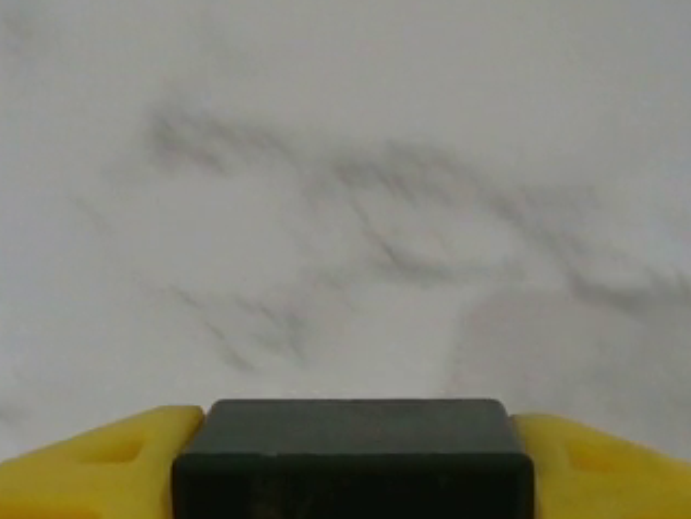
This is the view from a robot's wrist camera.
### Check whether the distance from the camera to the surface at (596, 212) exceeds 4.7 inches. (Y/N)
Y

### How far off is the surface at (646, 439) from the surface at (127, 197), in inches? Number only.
4.8

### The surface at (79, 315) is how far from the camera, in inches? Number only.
7.2

